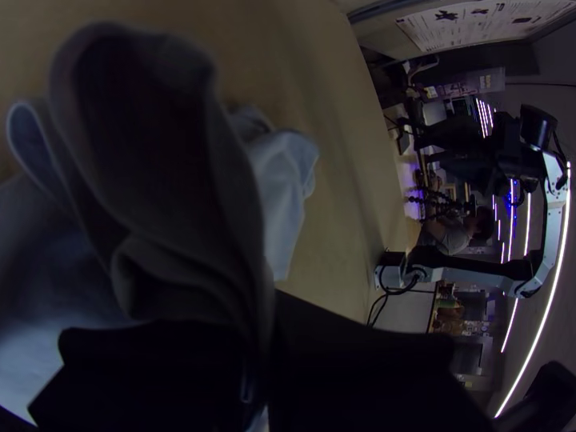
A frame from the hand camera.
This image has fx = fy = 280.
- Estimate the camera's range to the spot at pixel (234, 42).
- 0.305 m.
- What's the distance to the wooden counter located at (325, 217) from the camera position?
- 0.435 m.
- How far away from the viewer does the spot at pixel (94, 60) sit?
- 0.158 m.
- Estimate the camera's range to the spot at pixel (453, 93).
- 3.773 m.
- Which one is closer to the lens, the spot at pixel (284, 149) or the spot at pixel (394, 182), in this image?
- The spot at pixel (284, 149).
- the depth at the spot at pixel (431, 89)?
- 3.810 m.
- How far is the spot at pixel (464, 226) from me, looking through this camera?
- 1.848 m.
